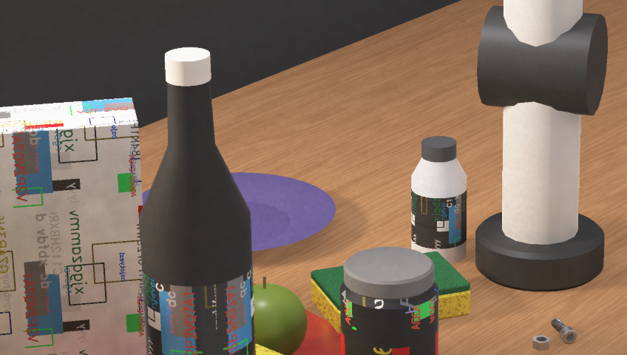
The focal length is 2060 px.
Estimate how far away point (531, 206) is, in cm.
171.8
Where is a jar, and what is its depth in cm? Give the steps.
Position in the image: (389, 303)
Edge pixels: (340, 300), (438, 300)
Apparent size = 438 - 340 = 98 px
Physical size ~ 7.2 cm
Distance = focal length * physical size / apparent size = 2060 * 7.2 / 98 = 151.3 cm
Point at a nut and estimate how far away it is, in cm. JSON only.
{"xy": [541, 342], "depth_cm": 161.9}
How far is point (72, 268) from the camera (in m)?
1.525
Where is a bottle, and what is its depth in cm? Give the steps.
Position in the image: (439, 200)
Edge pixels: (438, 136), (438, 252)
Apparent size = 252 - 136 = 116 px
Physical size ~ 10.0 cm
Distance = focal length * physical size / apparent size = 2060 * 10.0 / 116 = 177.6 cm
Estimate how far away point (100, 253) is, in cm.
152.4
